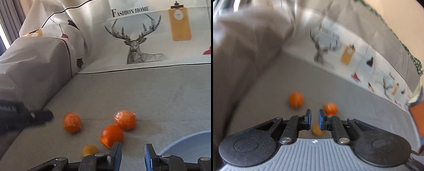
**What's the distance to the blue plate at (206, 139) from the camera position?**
Approximately 8 inches

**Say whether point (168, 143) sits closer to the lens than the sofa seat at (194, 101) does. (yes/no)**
Yes

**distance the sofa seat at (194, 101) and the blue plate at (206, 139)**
Approximately 5 inches

